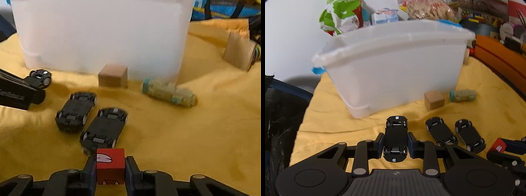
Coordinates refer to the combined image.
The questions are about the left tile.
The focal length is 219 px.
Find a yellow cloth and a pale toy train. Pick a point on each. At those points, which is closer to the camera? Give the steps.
Yellow cloth: at (230, 133), depth ≈ 20.4 cm
Pale toy train: at (169, 93), depth ≈ 24.8 cm
Comparison: 20.4 < 24.8
Closer to the camera: yellow cloth
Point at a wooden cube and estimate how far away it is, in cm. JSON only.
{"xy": [113, 76], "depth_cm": 25.8}
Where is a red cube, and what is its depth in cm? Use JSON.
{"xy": [110, 166], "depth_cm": 12.3}
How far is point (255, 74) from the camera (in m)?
0.304
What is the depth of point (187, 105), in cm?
24.4
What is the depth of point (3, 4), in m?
0.896
